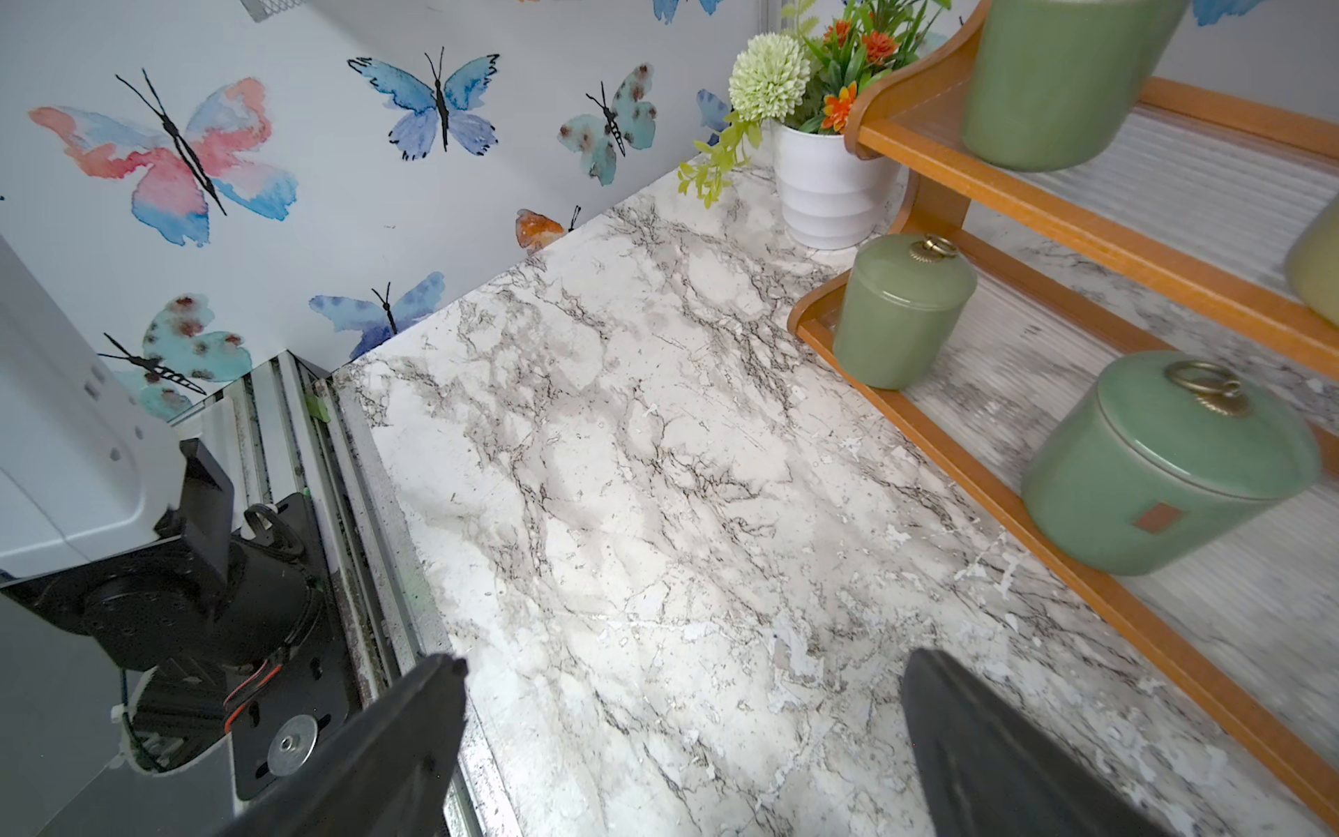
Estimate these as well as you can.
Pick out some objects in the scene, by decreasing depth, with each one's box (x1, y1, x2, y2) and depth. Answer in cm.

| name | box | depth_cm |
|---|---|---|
| white flower pot | [773, 123, 898, 250] | 40.5 |
| artificial flower bouquet | [679, 0, 951, 207] | 37.1 |
| green canister | [833, 234, 977, 389] | 28.6 |
| green canister | [962, 0, 1188, 171] | 21.5 |
| green canister | [1022, 352, 1322, 575] | 20.5 |

